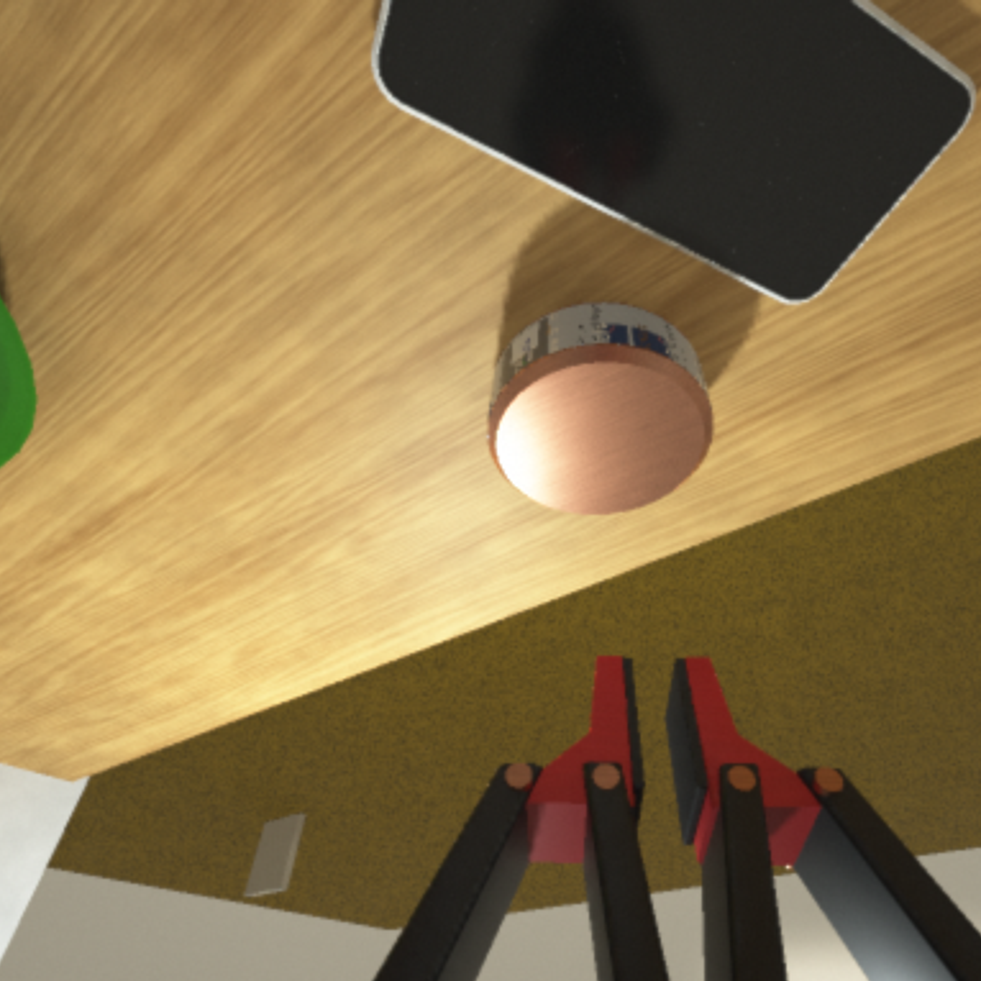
Operator: Quick check: the phone or the can, which is closer to the claw?
Robot: can
